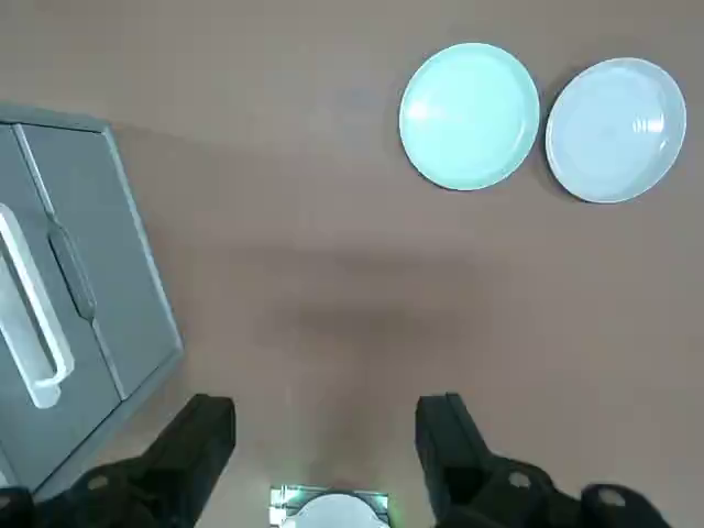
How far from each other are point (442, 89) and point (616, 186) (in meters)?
0.278

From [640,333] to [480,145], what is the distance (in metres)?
0.383

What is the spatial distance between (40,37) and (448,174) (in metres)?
0.562

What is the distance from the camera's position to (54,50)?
55.0cm

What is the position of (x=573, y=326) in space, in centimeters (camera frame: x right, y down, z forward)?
(33.1, 8.7, 64.2)

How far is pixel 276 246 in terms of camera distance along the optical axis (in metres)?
0.612

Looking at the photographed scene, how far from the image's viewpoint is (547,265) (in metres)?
0.619

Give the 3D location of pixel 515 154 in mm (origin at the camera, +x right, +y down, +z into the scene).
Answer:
(218, -156, 578)

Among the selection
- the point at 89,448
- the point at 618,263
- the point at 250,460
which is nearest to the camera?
the point at 89,448

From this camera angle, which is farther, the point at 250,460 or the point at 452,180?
the point at 250,460

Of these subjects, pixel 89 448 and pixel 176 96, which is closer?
pixel 89 448

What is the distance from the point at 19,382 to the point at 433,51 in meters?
0.578

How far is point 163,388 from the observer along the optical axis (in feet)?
2.189

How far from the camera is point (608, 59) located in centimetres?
54.4

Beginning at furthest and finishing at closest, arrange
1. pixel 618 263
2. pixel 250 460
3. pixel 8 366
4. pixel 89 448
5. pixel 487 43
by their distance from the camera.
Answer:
pixel 250 460 > pixel 618 263 > pixel 487 43 > pixel 89 448 > pixel 8 366

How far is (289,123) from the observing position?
22.53 inches

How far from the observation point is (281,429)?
68.4 centimetres

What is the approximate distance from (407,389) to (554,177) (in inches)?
14.99

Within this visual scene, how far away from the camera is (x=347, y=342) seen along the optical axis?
64.7 cm

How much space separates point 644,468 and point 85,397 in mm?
829

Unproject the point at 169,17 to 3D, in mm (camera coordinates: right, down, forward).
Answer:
(-238, -323, 541)

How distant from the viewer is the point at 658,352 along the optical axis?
652 mm

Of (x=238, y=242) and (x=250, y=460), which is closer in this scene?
(x=238, y=242)
